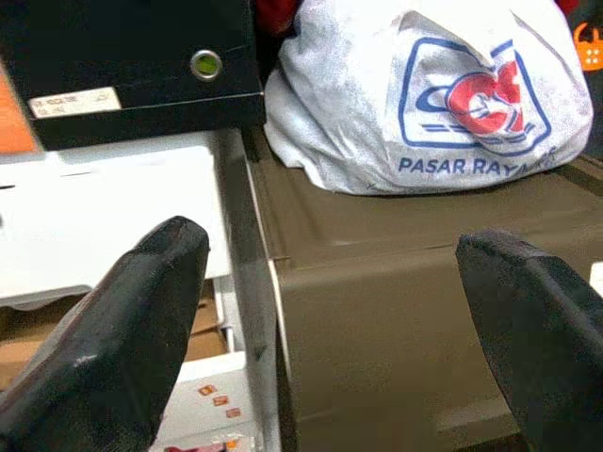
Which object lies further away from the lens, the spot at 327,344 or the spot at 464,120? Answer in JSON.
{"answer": "spot at 464,120"}
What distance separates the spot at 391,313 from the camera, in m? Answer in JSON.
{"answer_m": 0.283}
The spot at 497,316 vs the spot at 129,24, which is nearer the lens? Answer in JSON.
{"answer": "spot at 497,316"}
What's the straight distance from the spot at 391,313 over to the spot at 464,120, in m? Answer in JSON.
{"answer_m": 0.189}
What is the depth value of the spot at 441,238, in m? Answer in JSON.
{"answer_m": 0.309}
